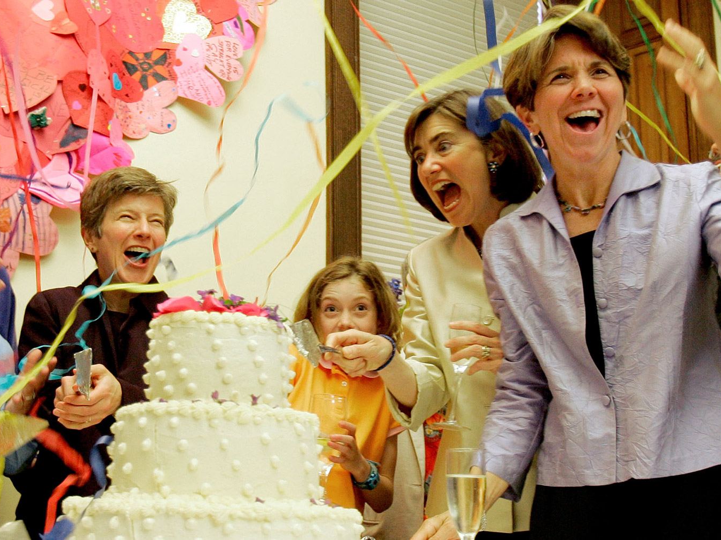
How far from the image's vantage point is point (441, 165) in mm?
1903

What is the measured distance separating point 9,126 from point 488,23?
149 centimetres

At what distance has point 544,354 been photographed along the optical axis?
1.40 m

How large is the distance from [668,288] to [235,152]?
1.88 m

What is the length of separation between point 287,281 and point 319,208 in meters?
0.35

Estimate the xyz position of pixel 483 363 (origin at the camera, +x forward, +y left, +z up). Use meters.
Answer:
(1.58, -0.25, -0.19)

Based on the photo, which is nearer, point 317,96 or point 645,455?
point 645,455

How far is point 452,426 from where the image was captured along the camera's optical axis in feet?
4.92

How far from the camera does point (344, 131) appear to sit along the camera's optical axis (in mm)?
3143

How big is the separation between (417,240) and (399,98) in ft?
2.02

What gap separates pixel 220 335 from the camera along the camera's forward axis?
1.39 metres

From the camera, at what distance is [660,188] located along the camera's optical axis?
4.54ft

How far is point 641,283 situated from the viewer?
1.33m

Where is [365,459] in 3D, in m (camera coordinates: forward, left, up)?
(1.96, -0.01, -0.48)

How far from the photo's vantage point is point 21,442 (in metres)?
1.41

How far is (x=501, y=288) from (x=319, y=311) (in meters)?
0.85

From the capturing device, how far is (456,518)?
3.88 ft

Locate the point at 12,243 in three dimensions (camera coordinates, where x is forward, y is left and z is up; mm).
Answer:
(2277, 1034, 78)

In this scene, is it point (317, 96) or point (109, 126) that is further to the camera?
point (317, 96)

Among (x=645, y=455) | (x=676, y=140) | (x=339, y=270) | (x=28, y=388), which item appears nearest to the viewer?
(x=645, y=455)

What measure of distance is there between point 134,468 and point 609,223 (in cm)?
94

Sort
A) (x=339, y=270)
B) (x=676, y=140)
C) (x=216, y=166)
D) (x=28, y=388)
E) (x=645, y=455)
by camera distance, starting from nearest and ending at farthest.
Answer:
1. (x=645, y=455)
2. (x=28, y=388)
3. (x=339, y=270)
4. (x=216, y=166)
5. (x=676, y=140)
